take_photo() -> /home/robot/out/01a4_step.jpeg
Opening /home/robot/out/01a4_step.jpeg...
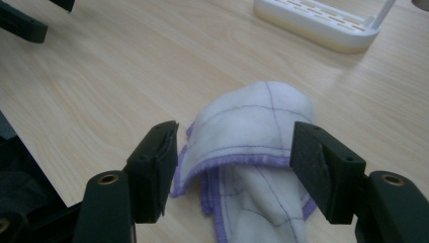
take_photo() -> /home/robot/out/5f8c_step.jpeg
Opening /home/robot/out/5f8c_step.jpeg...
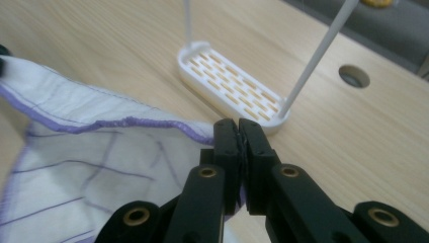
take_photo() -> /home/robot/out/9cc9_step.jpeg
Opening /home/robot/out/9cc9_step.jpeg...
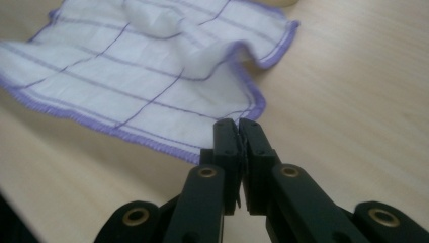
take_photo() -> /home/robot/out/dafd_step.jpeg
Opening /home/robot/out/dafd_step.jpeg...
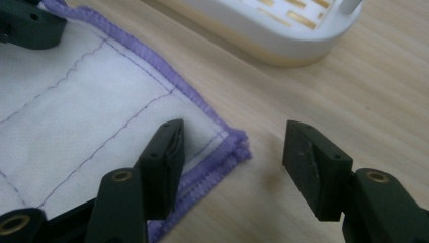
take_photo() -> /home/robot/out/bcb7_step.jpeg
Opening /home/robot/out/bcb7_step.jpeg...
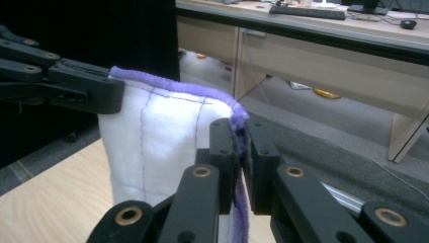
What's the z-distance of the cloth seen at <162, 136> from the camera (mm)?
approx. 133 mm
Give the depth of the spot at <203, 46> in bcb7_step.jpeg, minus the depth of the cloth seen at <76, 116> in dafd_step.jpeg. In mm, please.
1763 mm
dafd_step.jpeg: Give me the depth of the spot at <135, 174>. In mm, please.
approx. 64 mm
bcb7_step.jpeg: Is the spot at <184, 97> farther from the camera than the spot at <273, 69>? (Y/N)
N
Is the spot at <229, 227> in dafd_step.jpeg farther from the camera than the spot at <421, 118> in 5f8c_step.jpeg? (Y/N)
N
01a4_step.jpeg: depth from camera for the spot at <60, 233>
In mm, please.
approx. 63 mm
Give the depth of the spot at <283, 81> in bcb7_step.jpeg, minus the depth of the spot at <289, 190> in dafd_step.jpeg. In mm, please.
2076 mm
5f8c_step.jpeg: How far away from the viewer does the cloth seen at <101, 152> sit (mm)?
approx. 244 mm
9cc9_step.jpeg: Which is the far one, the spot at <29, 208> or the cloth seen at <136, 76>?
the cloth seen at <136, 76>
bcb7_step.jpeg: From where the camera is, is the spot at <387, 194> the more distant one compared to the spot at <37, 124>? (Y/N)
Y
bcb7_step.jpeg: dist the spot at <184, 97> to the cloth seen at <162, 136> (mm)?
approx. 28 mm
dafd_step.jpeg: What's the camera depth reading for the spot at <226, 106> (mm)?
approx. 121 mm
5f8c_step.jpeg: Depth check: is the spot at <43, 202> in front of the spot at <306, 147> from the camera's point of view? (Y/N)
Y
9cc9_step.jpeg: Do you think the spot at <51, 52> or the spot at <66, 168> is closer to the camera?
the spot at <66, 168>
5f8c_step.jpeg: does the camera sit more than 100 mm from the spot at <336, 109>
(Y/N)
Y
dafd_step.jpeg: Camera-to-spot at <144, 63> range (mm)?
approx. 106 mm
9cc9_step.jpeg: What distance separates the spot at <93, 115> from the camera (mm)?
approx. 186 mm
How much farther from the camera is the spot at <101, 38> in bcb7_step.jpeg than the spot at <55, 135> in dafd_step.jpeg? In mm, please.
1049 mm
